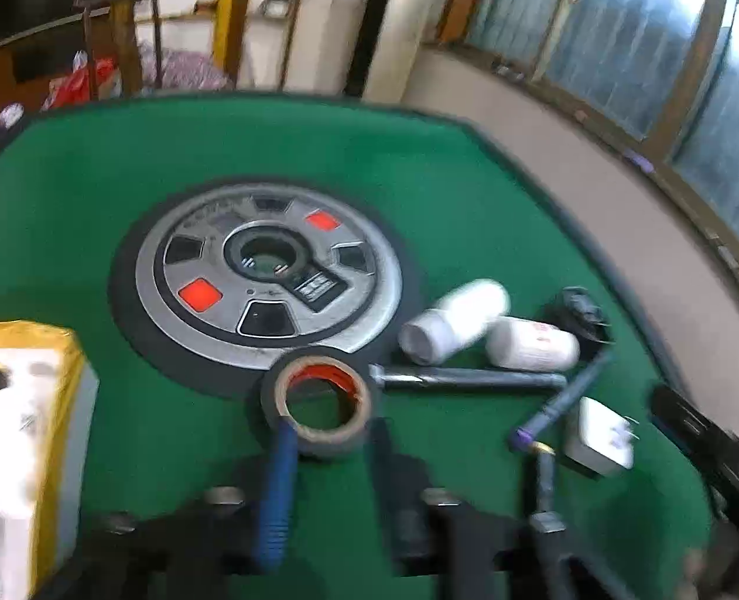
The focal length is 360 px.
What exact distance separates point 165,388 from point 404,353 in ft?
0.47

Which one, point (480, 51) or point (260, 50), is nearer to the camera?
point (480, 51)

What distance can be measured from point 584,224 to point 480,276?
40.17 inches

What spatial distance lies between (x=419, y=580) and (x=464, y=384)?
0.11 m

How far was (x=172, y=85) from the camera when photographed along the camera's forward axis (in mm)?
1274

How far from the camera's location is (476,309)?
223mm

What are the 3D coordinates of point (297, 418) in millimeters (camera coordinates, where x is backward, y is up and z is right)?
(-175, -61, -37)

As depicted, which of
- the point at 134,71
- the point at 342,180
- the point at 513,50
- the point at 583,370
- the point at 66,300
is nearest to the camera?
the point at 66,300

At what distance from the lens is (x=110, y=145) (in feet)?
1.04

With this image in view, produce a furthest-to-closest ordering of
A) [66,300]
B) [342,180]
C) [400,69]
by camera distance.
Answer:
[400,69], [342,180], [66,300]

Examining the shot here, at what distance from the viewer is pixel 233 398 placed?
0.560ft

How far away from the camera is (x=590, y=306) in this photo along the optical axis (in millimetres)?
281

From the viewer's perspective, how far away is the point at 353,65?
5.184ft

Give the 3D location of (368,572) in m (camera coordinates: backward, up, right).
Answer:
(-0.130, -0.124, 0.003)

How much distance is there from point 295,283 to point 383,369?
0.282ft

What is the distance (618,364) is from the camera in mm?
287

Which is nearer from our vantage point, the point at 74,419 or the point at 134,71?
the point at 74,419

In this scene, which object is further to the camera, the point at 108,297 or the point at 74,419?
the point at 108,297

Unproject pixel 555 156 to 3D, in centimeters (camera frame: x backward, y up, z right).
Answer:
(-112.8, 53.7, 69.4)

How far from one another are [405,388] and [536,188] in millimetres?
456

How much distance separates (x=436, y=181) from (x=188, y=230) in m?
0.29

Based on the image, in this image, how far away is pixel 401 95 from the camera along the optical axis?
1.75 meters

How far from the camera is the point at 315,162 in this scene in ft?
1.21
